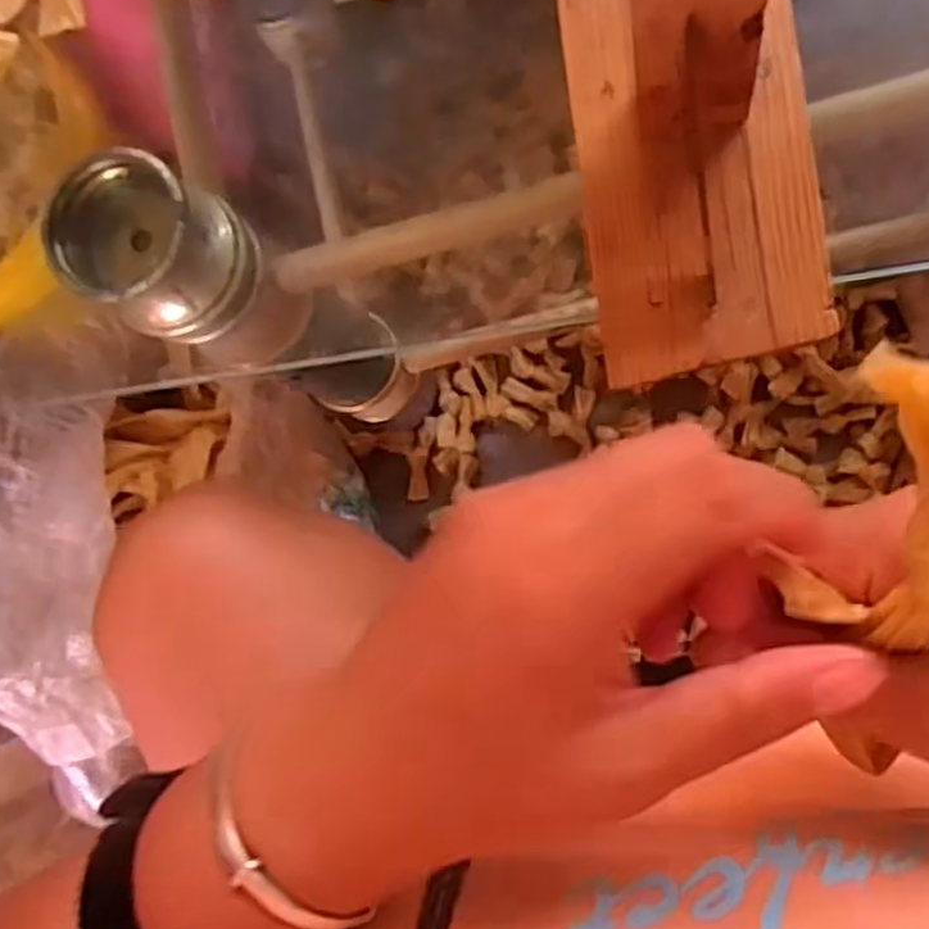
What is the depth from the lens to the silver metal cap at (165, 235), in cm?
45.1
